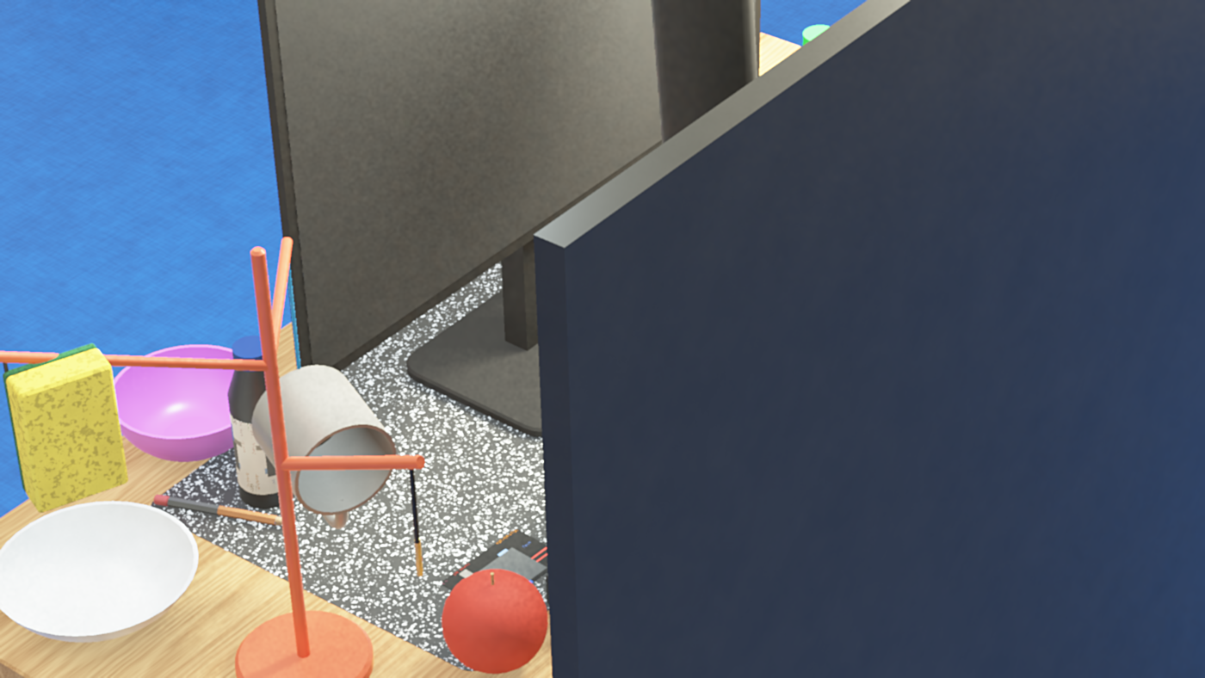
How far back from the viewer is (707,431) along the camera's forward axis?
4.974 ft

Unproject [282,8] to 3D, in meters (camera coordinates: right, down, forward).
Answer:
(-0.222, -0.230, 1.835)

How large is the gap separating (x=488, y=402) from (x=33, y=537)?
393 mm

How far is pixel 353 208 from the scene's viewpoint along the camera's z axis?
1979 millimetres

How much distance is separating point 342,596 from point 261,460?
5.38 inches

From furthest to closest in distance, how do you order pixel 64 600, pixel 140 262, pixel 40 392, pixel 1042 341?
pixel 140 262, pixel 64 600, pixel 1042 341, pixel 40 392

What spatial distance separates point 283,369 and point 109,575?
0.957ft

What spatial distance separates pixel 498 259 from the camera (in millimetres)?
2156

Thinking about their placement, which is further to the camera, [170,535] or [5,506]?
[5,506]

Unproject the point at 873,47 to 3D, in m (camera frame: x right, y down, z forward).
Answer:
(0.155, -0.167, 1.514)

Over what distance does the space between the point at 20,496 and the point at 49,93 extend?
1.009m

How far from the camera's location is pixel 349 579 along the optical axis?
203.4 cm

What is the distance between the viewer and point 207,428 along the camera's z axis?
2188 mm

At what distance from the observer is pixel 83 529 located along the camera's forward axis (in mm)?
2058

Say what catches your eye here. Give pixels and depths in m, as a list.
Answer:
- monitor (446, 167): 2.053 m
- mug (314, 421): 1.912 m

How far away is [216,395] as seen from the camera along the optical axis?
2.209 metres

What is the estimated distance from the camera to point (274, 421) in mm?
1815

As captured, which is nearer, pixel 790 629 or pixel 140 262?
pixel 790 629
